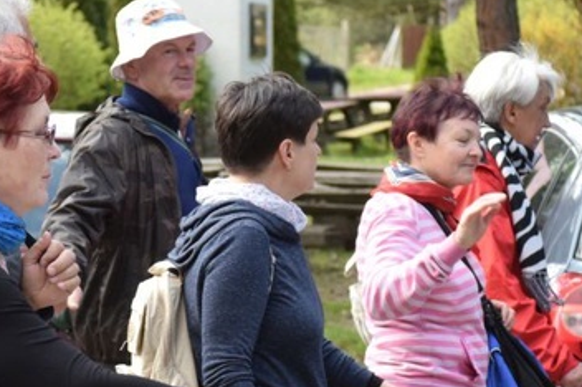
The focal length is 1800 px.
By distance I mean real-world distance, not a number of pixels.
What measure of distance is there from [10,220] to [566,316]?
3097 mm

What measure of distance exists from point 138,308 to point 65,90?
696 inches

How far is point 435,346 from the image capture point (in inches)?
181

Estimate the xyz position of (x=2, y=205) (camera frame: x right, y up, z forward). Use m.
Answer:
(-0.46, -0.02, 2.87)

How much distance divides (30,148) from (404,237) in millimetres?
1756

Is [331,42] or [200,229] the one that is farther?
[331,42]

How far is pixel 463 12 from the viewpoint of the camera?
34.5 m

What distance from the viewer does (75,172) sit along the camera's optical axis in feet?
15.7

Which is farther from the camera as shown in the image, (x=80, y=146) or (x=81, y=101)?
(x=81, y=101)

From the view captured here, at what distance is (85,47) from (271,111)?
713 inches

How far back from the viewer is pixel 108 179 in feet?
15.7

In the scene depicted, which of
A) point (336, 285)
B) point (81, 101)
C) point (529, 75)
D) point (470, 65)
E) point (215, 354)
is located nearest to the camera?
point (215, 354)

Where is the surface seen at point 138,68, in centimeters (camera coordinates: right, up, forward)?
(-42, 34, 491)

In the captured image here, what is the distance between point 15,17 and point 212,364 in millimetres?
894

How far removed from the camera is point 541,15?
2503cm

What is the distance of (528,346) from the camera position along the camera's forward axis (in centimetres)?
523

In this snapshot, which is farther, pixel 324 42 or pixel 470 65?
pixel 324 42

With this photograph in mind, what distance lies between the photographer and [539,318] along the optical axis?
529cm

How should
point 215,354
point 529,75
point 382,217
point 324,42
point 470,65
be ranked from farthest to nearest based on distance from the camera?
1. point 324,42
2. point 470,65
3. point 529,75
4. point 382,217
5. point 215,354

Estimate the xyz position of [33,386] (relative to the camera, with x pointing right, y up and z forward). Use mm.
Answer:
(-388, -291, 2697)

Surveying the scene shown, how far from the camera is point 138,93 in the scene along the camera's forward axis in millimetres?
4944

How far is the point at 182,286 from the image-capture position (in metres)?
3.98

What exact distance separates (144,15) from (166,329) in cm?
126
